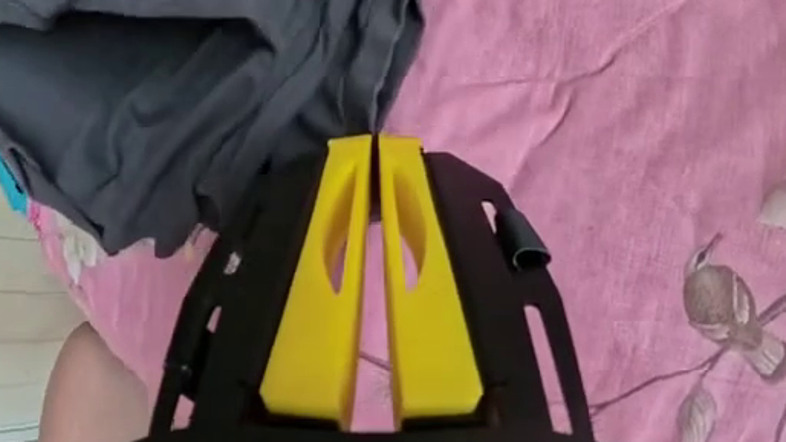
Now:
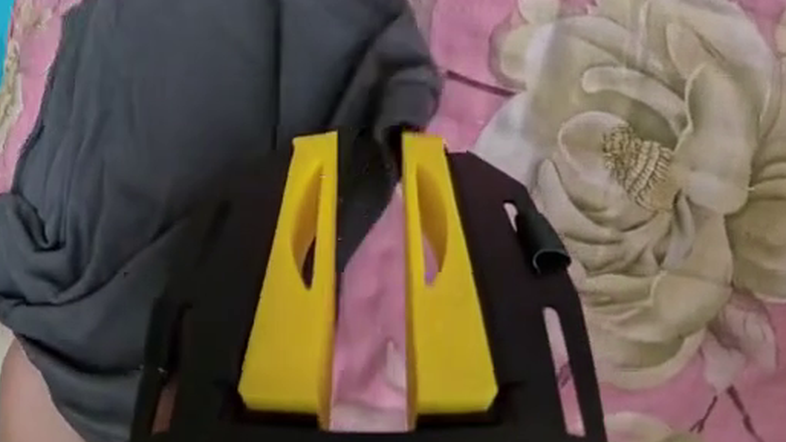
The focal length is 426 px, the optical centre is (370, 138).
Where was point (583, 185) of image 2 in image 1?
out of view
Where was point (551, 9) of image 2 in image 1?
out of view
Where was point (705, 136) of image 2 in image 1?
out of view
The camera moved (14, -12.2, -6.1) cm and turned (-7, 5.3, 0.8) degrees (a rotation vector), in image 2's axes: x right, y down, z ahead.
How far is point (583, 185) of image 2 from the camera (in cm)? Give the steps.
Match in image 1: out of view, so can't triangulate
Estimated depth ≈ 14.5 cm
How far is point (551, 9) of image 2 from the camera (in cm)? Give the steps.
Match in image 1: out of view, so can't triangulate
Estimated depth ≈ 15.5 cm
